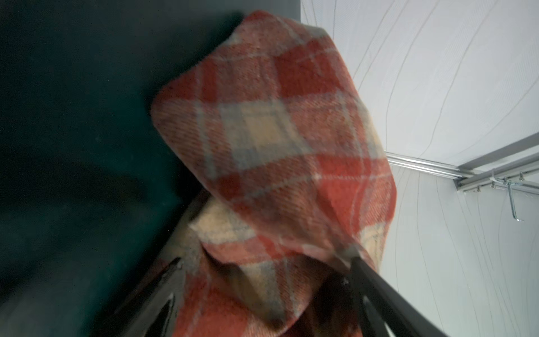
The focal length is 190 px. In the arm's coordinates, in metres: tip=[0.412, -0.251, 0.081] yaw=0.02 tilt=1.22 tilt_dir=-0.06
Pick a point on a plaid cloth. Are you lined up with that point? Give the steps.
Plaid cloth: at (262, 118)
Going straight down, the gripper lands at: (156, 231)
Gap right in the image ≈ 0.046 m
Gap up in the image ≈ 0.057 m
Image right, in the arm's axes = (cos(yaw), sin(yaw)) = (cos(0.02), sin(0.02)) = (1.000, 0.020)
Image up, in the arm's axes = (-sin(yaw), cos(yaw)) = (-0.020, 1.000)
Move = gap right · image right + gap up · image up = 0.046 · (1.000, 0.020) + 0.057 · (-0.020, 1.000) = (0.045, 0.058) m
New position = tip + move = (0.412, -0.251) + (0.045, 0.058) = (0.457, -0.193) m
Length of the move = √(0.045² + 0.058²) = 0.073 m
Lined up (within 0.02 m)? 0.073 ≥ 0.02, so no
